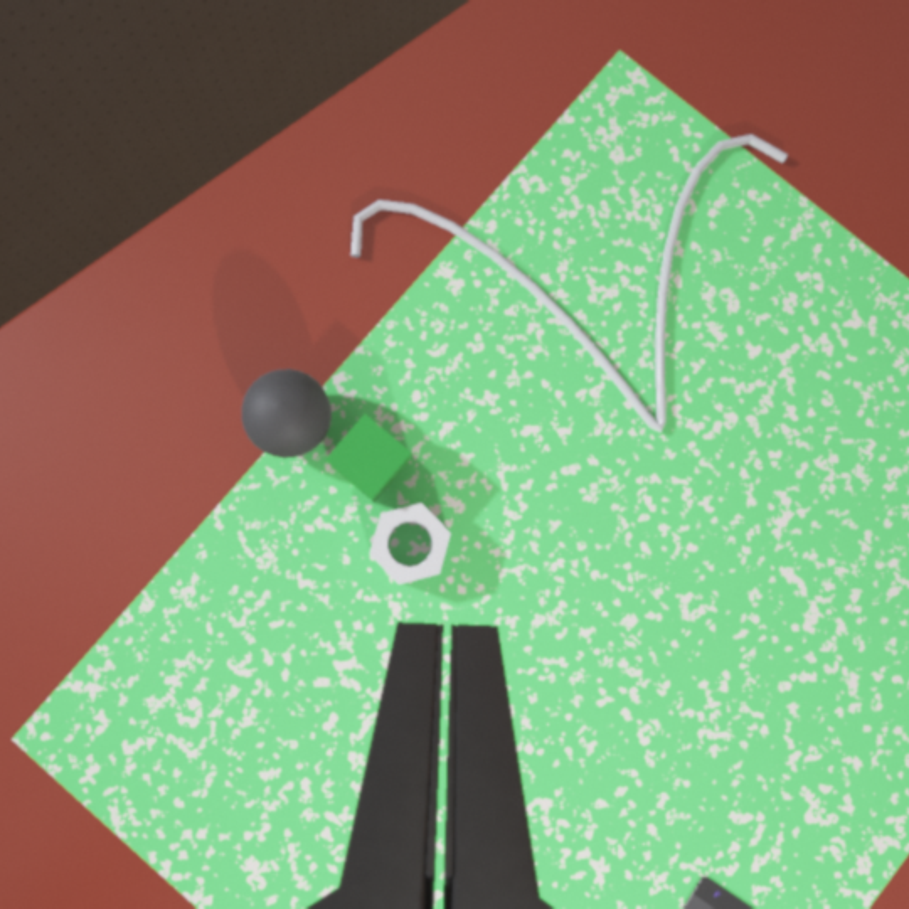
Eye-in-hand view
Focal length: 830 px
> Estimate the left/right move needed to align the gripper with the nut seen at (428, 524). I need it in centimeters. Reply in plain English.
Seen from the wrist camera, the nut seen at (428, 524) is offset from the fingertips by 1.1 centimeters to the left.
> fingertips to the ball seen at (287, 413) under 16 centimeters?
No.
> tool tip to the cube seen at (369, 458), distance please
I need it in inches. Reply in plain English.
The Euclidean distance from the gripper fingertips to the cube seen at (369, 458) is 9.8 inches.
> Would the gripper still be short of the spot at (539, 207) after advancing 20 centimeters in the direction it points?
Yes.
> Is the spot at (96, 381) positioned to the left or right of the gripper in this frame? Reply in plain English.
Relative to the gripper, the spot at (96, 381) is on the left.
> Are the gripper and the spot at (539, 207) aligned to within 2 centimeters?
No.
